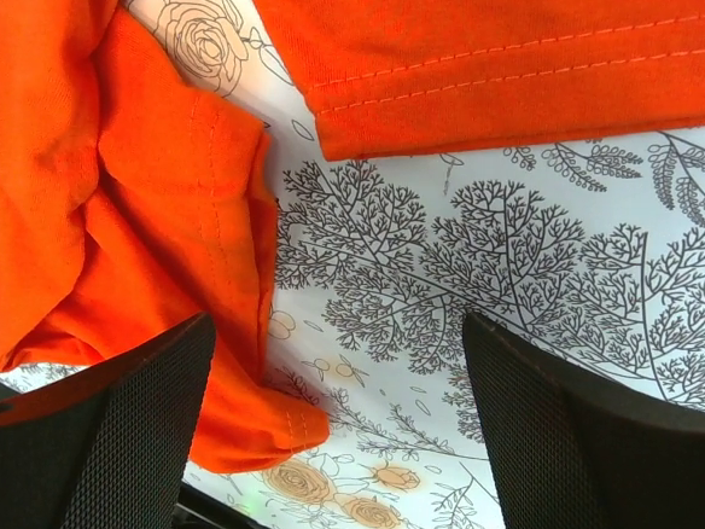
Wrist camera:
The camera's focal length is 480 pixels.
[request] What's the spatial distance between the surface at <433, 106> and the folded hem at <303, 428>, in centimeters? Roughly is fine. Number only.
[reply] 13
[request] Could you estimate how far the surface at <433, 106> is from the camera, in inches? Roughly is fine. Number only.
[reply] 4
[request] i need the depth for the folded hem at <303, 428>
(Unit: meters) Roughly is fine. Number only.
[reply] 0.18
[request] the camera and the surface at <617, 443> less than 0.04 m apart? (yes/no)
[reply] no
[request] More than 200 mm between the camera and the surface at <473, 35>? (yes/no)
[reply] no
